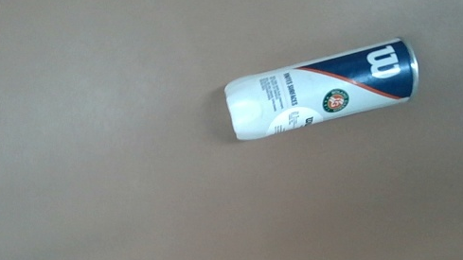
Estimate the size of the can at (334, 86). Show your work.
Real size ≈ 21.1 cm
Opposite edges: (230, 113), (416, 65)
Apparent size = sqrt((416 - 230)^2 + (113 - 65)^2) = 192 px
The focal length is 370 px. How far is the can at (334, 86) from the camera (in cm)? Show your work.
Depth = focal length * real size / apparent size = 370 * 21.1 / 192 = 40.7 cm
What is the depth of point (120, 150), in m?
0.49
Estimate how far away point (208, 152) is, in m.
0.50
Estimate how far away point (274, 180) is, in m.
0.51
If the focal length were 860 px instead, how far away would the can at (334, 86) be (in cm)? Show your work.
Depth = focal length * real size / apparent size = 860 * 21.1 / 192 = 94.5 cm
